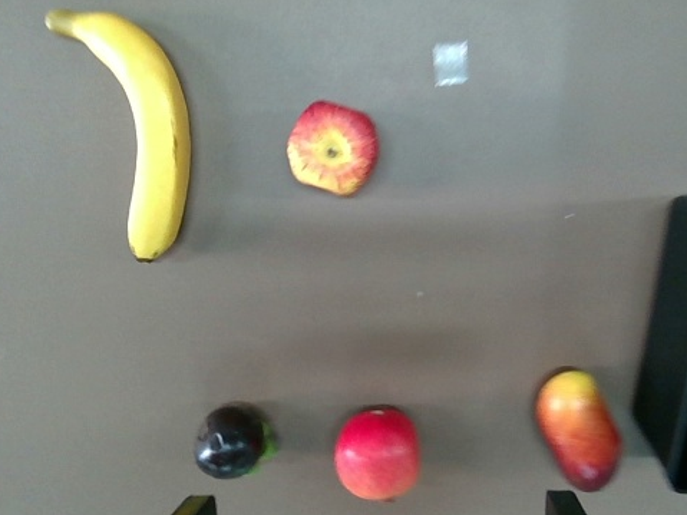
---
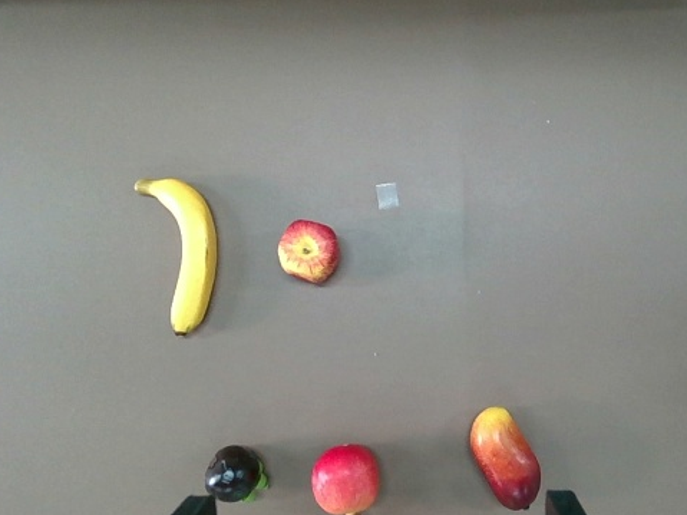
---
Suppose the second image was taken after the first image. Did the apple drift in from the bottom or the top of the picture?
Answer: the top
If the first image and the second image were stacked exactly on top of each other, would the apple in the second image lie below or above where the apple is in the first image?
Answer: below
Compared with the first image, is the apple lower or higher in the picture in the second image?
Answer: lower
